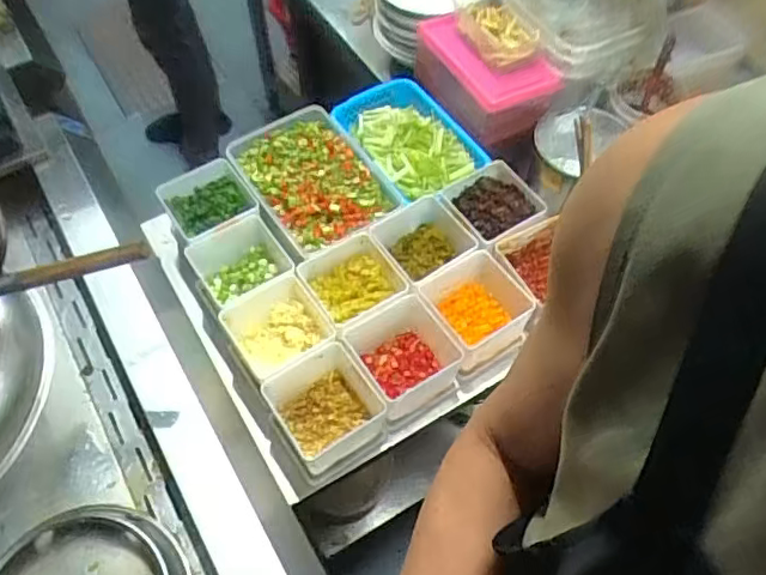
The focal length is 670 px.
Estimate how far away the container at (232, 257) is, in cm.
93.3
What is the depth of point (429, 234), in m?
0.907
